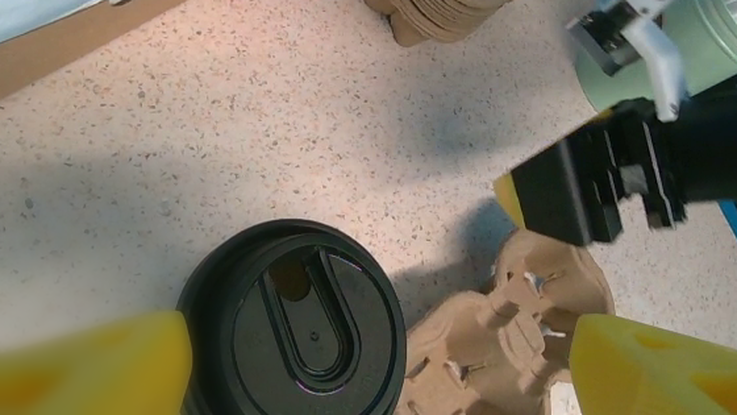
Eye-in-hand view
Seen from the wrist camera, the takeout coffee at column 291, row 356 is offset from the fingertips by 28 mm to the left.
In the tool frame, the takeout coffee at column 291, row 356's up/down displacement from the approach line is 62 mm down.
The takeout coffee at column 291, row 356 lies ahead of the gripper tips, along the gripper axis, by 50 mm.
